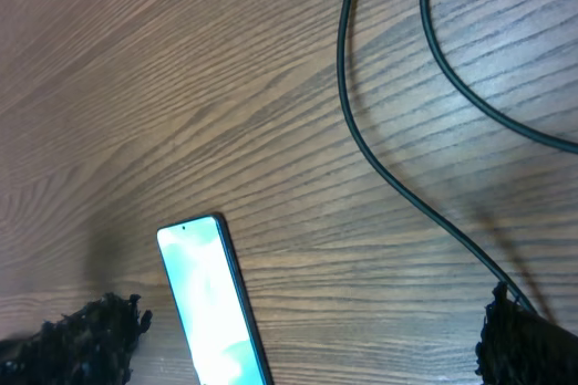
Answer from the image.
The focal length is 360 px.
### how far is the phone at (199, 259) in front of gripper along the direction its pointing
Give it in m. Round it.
About 0.16 metres.

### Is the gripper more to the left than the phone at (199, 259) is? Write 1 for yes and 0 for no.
0

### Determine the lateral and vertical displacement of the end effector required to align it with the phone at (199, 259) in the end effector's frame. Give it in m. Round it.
Left 0.09 metres / down 0.10 metres.

